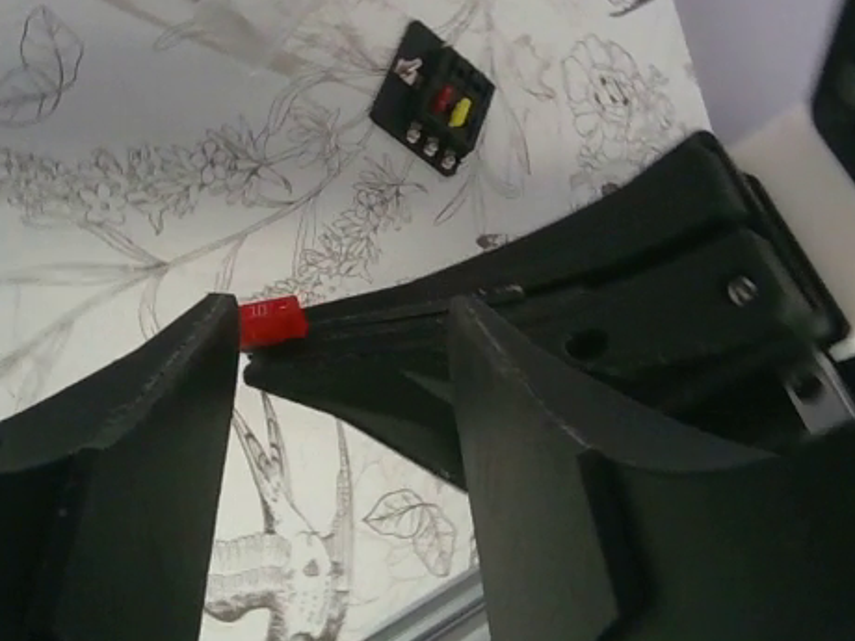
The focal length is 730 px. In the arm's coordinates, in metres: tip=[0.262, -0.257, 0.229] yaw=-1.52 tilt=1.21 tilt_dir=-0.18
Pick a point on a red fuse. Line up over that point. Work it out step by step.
Red fuse: pixel (272, 322)
Spot straight below the gripper: (265, 323)
Error right in the image ≈ 0.002 m
Error up in the image ≈ 0.001 m
Image right, in the arm's axes = (cos(yaw), sin(yaw)) = (cos(-1.52), sin(-1.52)) = (0.051, -0.999)
Image up, in the arm's axes = (-sin(yaw), cos(yaw)) = (0.999, 0.051)
Move = error right × image right + error up × image up = 0.002 × (0.051, -0.999) + 0.001 × (0.999, 0.051) = (0.001, -0.002) m
New position = tip + move = (0.262, -0.257) + (0.001, -0.002) = (0.263, -0.259) m
Length of the move = √(0.001² + (-0.002)²) = 0.002 m
Lined up already (within 0.02 m)? 0.002 < 0.02, so yes
